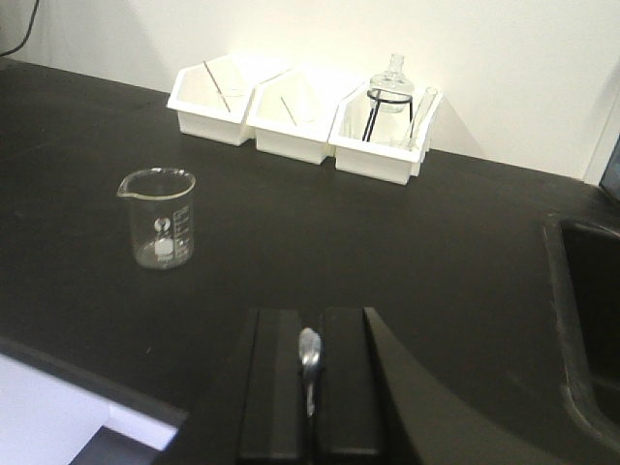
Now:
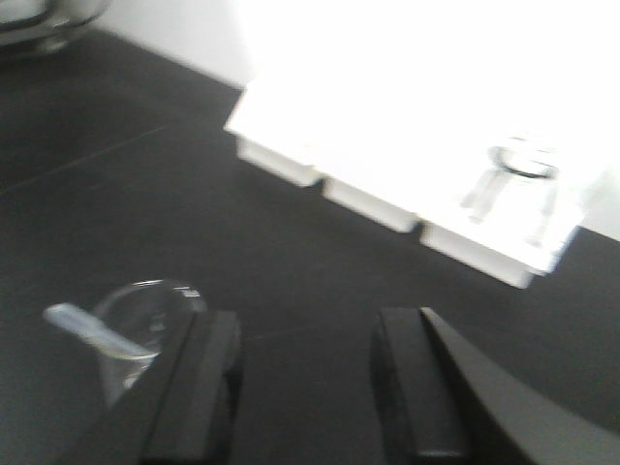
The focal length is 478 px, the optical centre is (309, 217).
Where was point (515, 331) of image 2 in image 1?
[407, 207]
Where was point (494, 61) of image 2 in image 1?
[365, 37]
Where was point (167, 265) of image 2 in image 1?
hidden
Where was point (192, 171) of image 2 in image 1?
[144, 144]
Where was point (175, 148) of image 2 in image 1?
[125, 131]
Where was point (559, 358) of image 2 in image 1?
[437, 217]
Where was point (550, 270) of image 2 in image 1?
[427, 176]
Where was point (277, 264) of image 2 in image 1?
[230, 190]
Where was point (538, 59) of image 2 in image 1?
[393, 31]
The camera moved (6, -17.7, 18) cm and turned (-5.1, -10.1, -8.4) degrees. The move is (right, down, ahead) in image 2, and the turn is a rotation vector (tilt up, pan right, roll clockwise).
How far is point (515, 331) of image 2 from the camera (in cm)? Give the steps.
In image 1: (407, 207)
Lens distortion: small
Without the rotation = (407, 207) rotated by (5.1, 10.1, 8.4) degrees = (503, 184)
Disparity in y = 184 - 331 = -147 px
Pixels from centre = 184 - 217 = -33 px
Depth = (focal length · move down - pixels from centre · move ahead) / disparity = (478 · (-17.7) - (-33) · 18) / (-147) = (-8460.6 - (-594)) / (-147) = -7866.6 / (-147) = 53.5 cm
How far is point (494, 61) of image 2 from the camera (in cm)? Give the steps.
In image 1: (365, 37)
Lens distortion: small
Without the rotation = (365, 37) rotated by (5.1, 10.1, 8.4) degrees = (489, -5)
Disparity in y = -5 - 61 = -66 px
Pixels from centre = -5 - 217 = -222 px
Depth = (focal length · move down - pixels from centre · move ahead) / disparity = (478 · (-17.7) - (-222) · 18) / (-66) = (-8460.6 - (-3996)) / (-66) = -4464.6 / (-66) = 67.6 cm
